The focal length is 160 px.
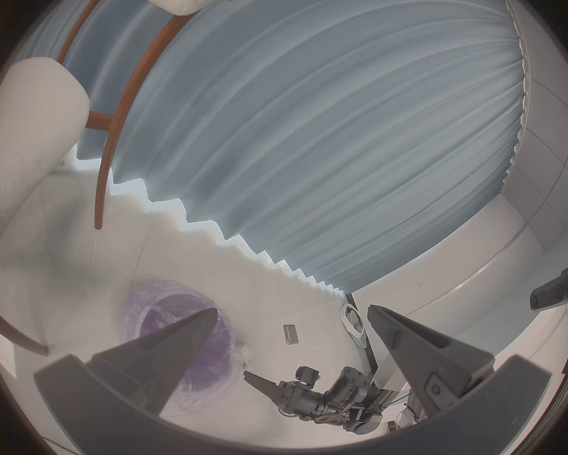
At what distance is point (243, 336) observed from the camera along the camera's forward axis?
2.006ft

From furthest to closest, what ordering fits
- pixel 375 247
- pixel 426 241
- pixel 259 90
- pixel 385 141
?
pixel 426 241
pixel 375 247
pixel 385 141
pixel 259 90

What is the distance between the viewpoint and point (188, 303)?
304 mm

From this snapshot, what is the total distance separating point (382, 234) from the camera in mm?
1107

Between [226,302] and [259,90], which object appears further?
[226,302]

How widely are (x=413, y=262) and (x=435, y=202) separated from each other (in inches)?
46.61

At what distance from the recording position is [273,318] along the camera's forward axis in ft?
2.69

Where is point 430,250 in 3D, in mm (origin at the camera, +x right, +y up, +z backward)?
(1946, -296, -1661)

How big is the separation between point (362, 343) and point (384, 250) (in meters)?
1.15

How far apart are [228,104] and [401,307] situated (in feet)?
8.09

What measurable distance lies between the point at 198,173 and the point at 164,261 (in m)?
0.38

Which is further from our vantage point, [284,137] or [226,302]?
[226,302]

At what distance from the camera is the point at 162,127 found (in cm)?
42.4

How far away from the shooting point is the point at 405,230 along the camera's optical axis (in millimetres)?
1112

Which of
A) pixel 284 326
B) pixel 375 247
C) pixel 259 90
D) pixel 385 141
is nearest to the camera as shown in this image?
pixel 259 90

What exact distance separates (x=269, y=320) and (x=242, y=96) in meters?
0.98

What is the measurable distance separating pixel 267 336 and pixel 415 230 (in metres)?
1.39

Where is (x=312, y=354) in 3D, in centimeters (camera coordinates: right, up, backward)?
(18.1, -83.4, -87.4)

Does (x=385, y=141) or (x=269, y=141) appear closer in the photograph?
(x=269, y=141)

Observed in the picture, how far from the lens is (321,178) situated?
2.477 ft

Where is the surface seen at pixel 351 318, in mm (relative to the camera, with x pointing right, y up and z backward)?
(831, -1119, -1719)

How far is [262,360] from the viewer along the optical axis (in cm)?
59.6

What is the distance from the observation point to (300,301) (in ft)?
3.74
